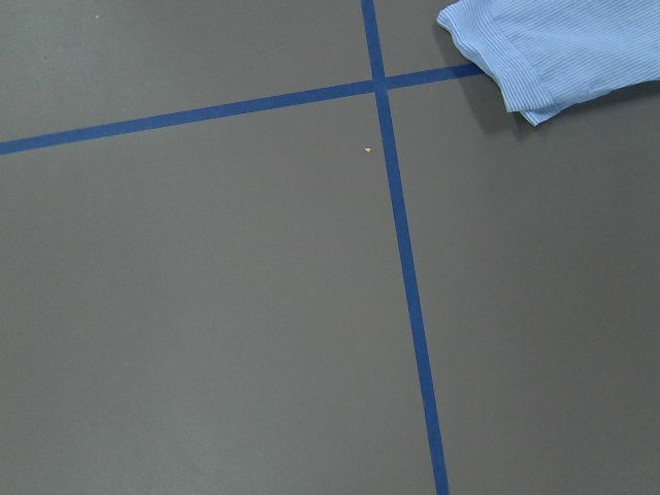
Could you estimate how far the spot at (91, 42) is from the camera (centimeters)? 38.2
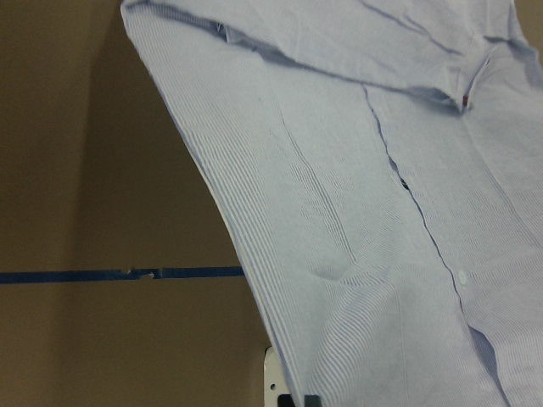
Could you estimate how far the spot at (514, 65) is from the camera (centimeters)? 48.1
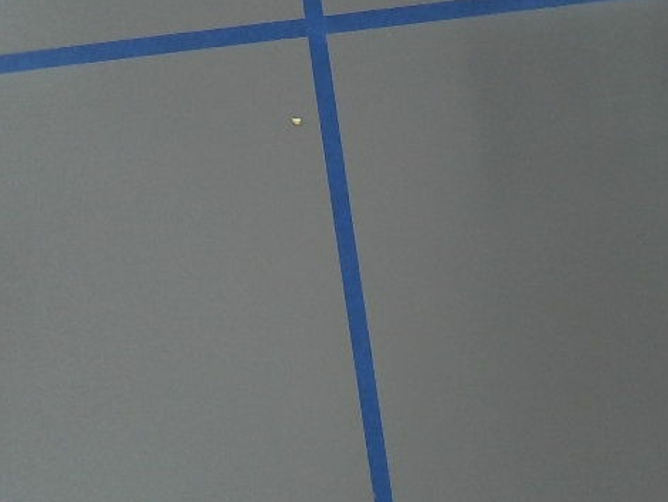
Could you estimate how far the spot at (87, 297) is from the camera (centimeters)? 34.1
